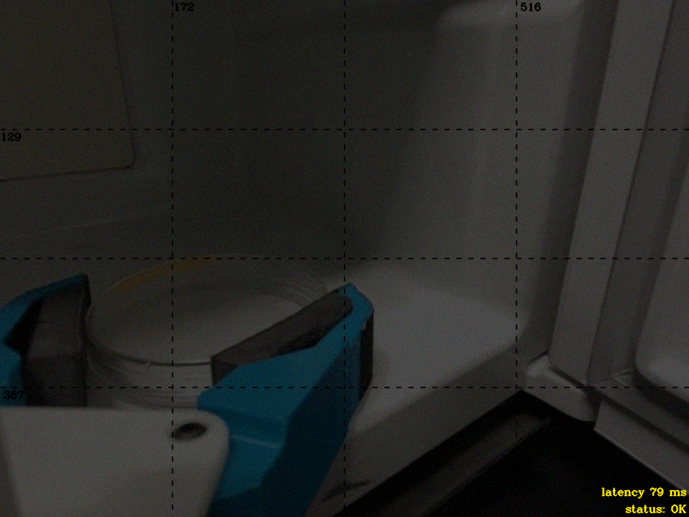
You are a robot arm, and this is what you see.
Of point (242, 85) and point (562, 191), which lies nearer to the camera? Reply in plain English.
The nearer one is point (562, 191).

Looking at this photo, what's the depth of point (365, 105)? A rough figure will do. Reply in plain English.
It's roughly 25 cm from the lens.

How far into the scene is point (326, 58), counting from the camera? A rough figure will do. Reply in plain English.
I'd estimate 27 cm.

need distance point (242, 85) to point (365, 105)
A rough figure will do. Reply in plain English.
Around 14 cm, point to point.

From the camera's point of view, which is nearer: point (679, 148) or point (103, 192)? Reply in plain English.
Looks like point (679, 148).

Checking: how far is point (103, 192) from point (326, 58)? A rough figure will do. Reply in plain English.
18 cm

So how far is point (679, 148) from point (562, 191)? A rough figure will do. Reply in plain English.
Roughly 4 cm in a straight line.

